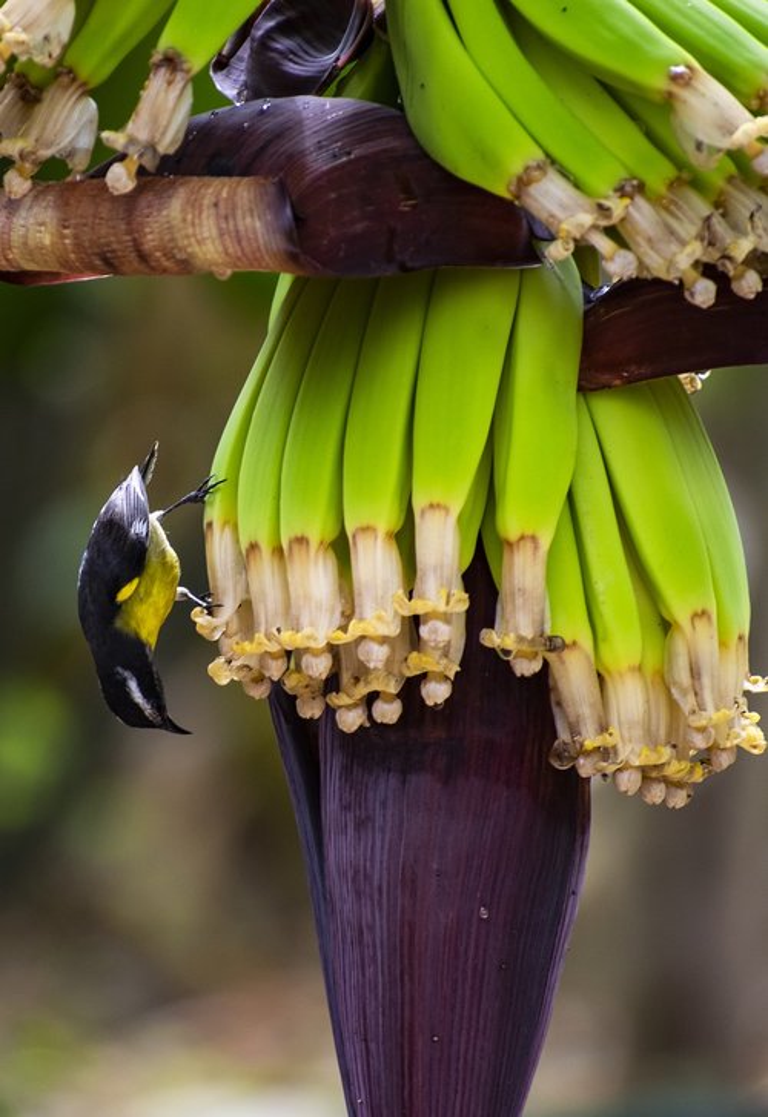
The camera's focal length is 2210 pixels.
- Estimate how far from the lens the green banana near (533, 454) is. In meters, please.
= 0.828
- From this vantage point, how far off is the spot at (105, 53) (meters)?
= 0.785
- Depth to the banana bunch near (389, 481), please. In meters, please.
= 0.827
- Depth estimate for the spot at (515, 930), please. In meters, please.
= 0.838
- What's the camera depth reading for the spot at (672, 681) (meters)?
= 0.840
